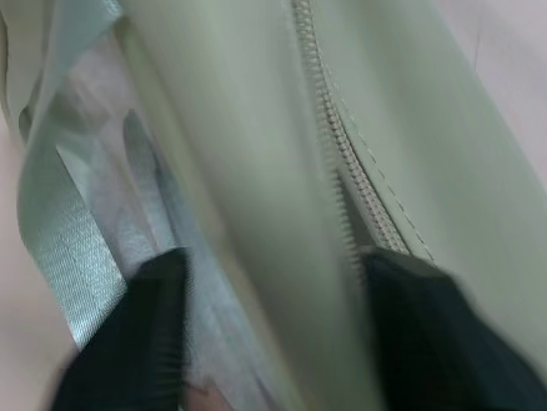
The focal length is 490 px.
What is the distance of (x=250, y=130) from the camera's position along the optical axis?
0.249 ft

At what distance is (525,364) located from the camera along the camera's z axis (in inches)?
2.70

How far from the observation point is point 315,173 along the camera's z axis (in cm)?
7.9

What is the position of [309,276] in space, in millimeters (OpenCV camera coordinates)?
(5, 11, 76)

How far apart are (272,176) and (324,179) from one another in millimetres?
10

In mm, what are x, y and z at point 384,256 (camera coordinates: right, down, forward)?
(18, 8, 81)

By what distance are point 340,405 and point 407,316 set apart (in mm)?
18

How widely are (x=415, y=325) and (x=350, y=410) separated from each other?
17 mm

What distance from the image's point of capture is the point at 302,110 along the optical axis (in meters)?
0.082

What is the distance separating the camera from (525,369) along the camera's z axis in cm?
6.8

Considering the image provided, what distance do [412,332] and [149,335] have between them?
0.123ft

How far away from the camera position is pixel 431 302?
0.237 feet

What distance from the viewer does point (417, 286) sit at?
0.243ft

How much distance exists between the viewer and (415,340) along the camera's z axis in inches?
2.81

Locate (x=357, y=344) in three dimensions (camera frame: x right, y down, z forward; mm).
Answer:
(13, 22, 78)

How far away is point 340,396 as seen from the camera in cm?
7.7
